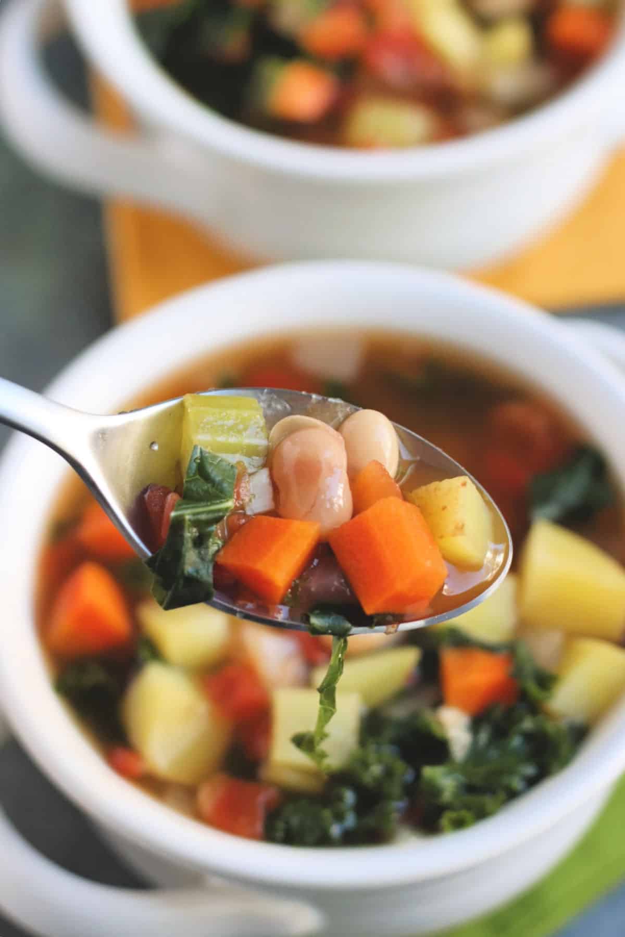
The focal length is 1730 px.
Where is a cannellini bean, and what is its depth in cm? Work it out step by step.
Location: (312, 478)
Opposite edges: (300, 429), (326, 536)
Size in pixels = sqrt((326 - 300)^2 + (536 - 429)^2) = 110 px
Actual size: about 1.7 cm
Distance = focal length * actual size / size in pixels = 1730 * 1.7 / 110 = 26.7 cm
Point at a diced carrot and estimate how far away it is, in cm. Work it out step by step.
Location: (389, 557)
Opposite edges: (361, 514), (419, 602)
Size in pixels = sqrt((419 - 361)^2 + (602 - 514)^2) = 105 px
Actual size: about 1.6 cm
Distance = focal length * actual size / size in pixels = 1730 * 1.6 / 105 = 26.4 cm
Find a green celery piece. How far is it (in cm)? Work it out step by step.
Location: (225, 428)
Opposite edges: (184, 415), (267, 442)
Size in pixels = sqrt((267 - 184)^2 + (442 - 415)^2) = 87 px
Actual size: about 1.4 cm
Distance = focal length * actual size / size in pixels = 1730 * 1.4 / 87 = 27.8 cm
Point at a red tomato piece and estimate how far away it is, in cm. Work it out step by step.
Location: (236, 805)
Opposite edges: (198, 797), (275, 809)
Size in pixels = sqrt((275 - 198)^2 + (809 - 797)^2) = 78 px
Actual size: about 1.4 cm
Distance = focal length * actual size / size in pixels = 1730 * 1.4 / 78 = 31.1 cm
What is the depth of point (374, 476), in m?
0.270
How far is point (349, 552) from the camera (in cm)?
26.1
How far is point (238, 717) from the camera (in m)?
0.312
